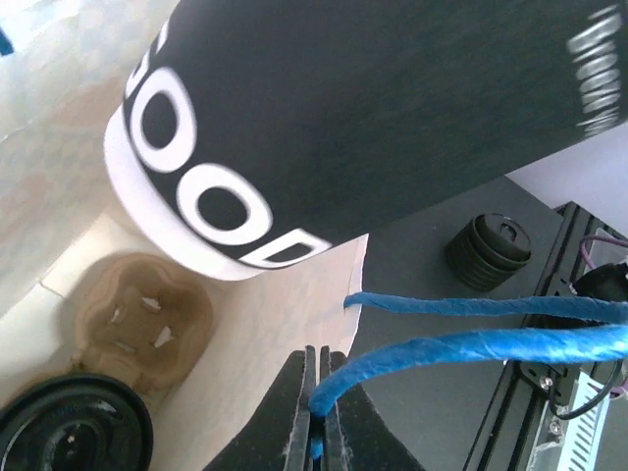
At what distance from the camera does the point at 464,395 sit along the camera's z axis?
17.09 inches

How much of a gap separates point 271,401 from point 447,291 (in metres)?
0.48

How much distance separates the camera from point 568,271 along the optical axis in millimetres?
600

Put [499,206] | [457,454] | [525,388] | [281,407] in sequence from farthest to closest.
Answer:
[499,206]
[525,388]
[457,454]
[281,407]

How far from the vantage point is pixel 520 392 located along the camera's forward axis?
17.91 inches

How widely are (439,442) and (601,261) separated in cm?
45.8

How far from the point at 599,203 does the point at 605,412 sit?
385mm

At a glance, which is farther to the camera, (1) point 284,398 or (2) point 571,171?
(2) point 571,171

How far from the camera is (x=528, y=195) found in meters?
0.68

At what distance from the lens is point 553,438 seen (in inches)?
17.07

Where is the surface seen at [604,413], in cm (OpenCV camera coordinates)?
(35.8, 21.7, 47.1)

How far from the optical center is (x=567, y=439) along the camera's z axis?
438 millimetres

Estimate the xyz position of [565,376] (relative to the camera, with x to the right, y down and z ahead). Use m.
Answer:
(0.315, 0.174, 0.479)

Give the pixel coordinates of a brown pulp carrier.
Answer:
(142, 314)

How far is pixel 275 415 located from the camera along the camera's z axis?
63 mm

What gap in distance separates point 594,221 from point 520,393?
0.42 meters

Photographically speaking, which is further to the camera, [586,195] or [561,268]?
[586,195]

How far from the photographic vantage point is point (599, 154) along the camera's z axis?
0.64 metres

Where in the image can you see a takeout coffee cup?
(373, 108)
